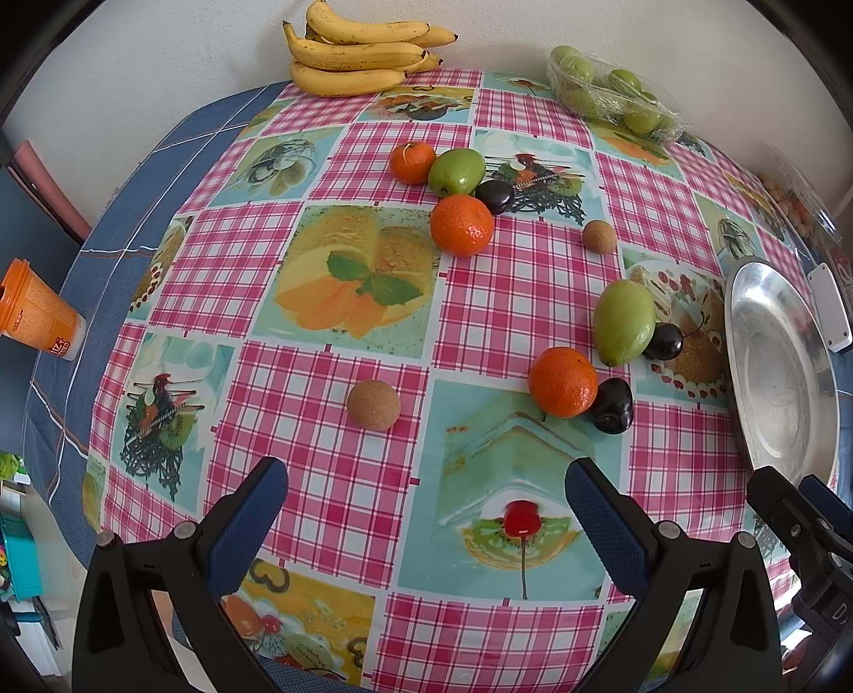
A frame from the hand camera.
Which one, the small brown fruit near (371, 403) or the green fruit near (623, 321), is not the rightmost of the two?
=> the small brown fruit
If the arm was aimed at the small brown fruit near (371, 403) but stopped at the green fruit near (623, 321), on which side of its target did it miss, right or left?
=> right
